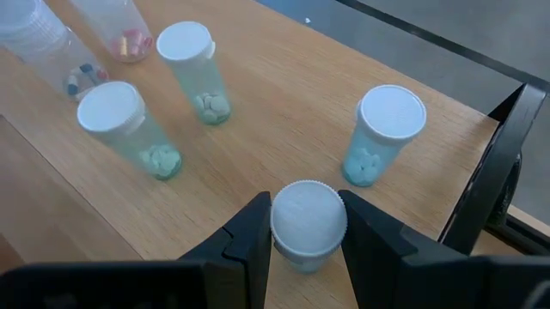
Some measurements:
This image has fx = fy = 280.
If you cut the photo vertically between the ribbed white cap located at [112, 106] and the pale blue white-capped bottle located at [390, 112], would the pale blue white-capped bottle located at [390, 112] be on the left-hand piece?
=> No
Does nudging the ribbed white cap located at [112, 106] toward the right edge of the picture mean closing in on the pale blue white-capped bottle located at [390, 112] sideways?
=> Yes
